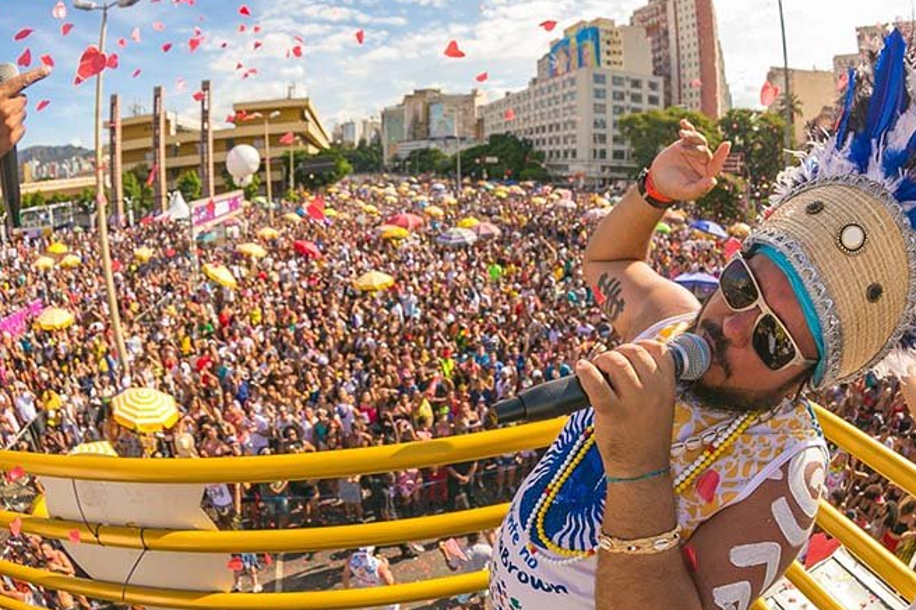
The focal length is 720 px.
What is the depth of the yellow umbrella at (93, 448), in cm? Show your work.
Endpoints: (69, 451), (117, 454)
Physical span ≈ 35.4 cm
Span in pixels = √((117 - 69)² + (454 - 451)²) = 48 px
Depth = focal length · physical span / span in pixels = 720 · 35.4 / 48 = 531.0 cm
